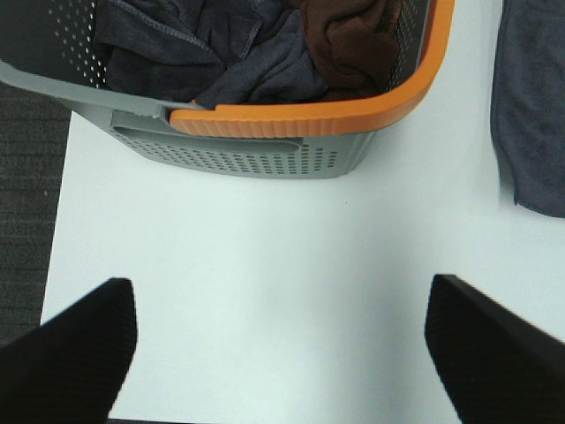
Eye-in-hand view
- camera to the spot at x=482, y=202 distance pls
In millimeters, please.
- 399 mm.
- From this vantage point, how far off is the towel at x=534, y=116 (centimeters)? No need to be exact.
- 41 cm.
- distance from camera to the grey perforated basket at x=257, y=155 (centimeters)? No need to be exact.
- 31 cm.
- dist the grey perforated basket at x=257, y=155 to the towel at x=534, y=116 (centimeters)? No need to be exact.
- 28 cm.
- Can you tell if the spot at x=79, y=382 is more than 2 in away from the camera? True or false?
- True.
